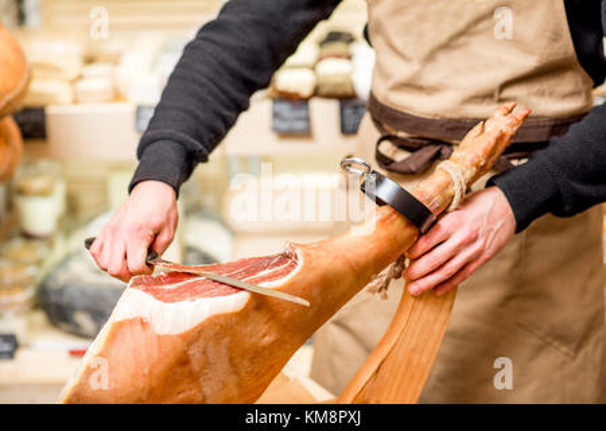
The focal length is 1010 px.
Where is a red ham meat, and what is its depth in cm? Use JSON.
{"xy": [252, 326], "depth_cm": 108.7}
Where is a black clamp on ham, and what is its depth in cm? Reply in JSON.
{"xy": [389, 194], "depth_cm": 119.3}
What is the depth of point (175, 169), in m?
1.359
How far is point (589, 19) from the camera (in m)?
1.433
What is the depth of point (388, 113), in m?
1.528
